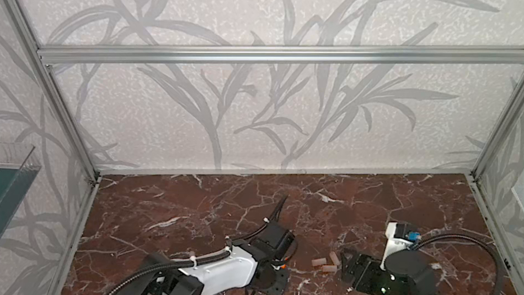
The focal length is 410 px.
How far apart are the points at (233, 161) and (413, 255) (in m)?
0.74
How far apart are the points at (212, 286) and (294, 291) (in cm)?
41.5
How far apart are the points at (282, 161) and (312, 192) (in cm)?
14.6
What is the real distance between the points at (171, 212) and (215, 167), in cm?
21.7
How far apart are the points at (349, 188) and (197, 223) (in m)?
0.46
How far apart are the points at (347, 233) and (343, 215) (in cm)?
6.8
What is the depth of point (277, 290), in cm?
88.9
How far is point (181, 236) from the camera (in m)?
1.09
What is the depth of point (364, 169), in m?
1.29
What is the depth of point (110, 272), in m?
1.02
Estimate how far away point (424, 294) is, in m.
0.61
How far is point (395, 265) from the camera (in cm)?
62.9
